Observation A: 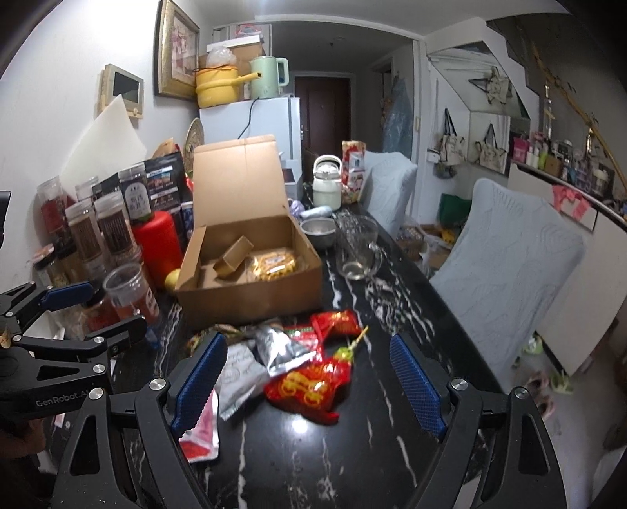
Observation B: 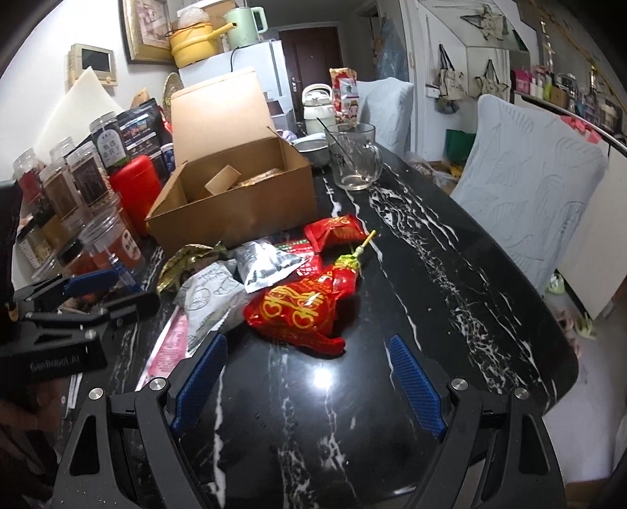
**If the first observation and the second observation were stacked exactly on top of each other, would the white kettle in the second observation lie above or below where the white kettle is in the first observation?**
above

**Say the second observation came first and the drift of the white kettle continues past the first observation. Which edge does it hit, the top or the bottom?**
the bottom

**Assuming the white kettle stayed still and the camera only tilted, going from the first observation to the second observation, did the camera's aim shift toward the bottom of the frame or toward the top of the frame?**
toward the bottom of the frame

